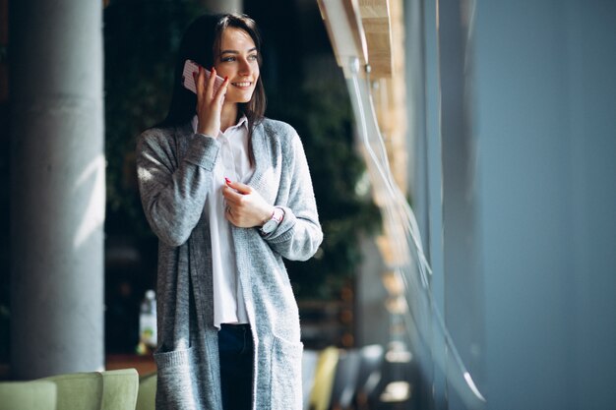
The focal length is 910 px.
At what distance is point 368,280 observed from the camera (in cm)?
1424

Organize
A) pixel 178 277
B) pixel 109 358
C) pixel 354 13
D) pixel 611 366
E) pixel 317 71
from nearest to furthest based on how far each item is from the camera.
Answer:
pixel 611 366, pixel 178 277, pixel 354 13, pixel 109 358, pixel 317 71

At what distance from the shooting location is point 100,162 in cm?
427

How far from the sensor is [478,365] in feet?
9.25

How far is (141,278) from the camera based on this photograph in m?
8.84

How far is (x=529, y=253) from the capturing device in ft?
5.34

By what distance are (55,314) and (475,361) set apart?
79.1 inches

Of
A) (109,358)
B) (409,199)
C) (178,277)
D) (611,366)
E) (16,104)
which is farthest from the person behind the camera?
(409,199)

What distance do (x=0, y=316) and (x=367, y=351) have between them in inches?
215

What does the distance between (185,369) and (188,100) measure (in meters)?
0.60

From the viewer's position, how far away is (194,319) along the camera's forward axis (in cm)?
185

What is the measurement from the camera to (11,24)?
4.10m

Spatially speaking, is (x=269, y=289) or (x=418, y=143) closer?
(x=269, y=289)

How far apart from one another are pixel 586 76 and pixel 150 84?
5788mm

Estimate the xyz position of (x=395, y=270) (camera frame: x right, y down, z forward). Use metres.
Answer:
(1.01, 0.77, 10.62)

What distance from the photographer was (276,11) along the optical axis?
577 inches

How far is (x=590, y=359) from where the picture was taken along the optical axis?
1.47 meters

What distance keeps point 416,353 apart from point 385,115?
243 centimetres

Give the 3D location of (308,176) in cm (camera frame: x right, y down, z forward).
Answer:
(0, -6, 205)

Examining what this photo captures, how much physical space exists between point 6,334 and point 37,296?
176 centimetres

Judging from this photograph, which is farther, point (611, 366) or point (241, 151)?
point (241, 151)

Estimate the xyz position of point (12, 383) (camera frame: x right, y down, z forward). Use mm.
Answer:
(-701, 425, 2166)
